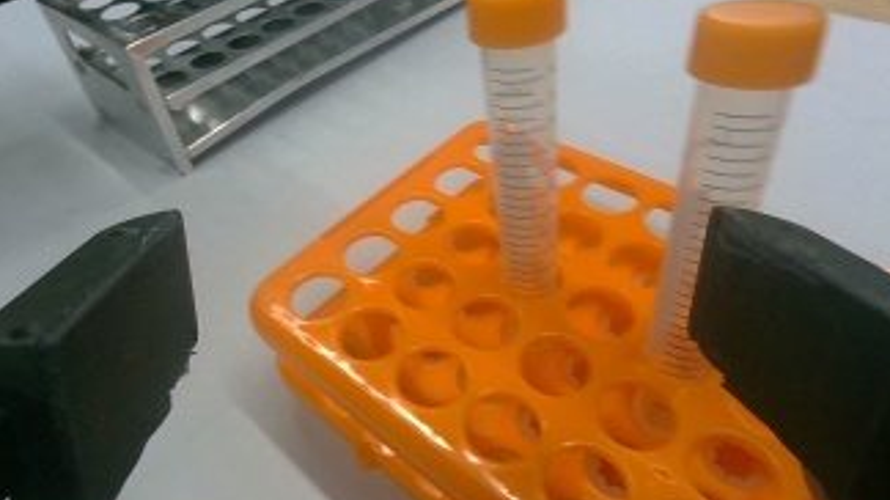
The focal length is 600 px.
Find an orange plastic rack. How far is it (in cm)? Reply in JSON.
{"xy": [591, 465], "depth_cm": 13.5}
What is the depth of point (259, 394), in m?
0.213
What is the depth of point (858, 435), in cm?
6.7
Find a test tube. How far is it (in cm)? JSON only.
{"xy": [759, 37], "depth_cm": 10.0}
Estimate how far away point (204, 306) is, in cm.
24.5
